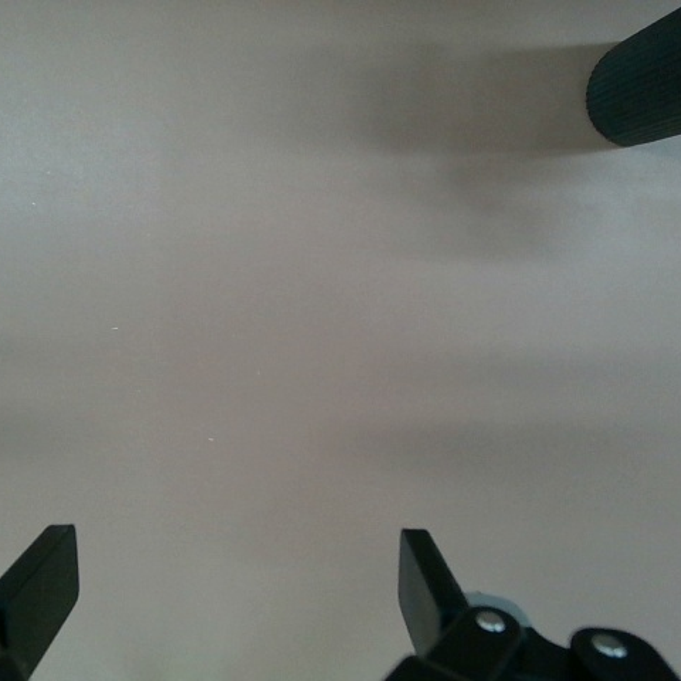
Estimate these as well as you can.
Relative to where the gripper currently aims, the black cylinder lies 11.5in to the right and 8.6in up.
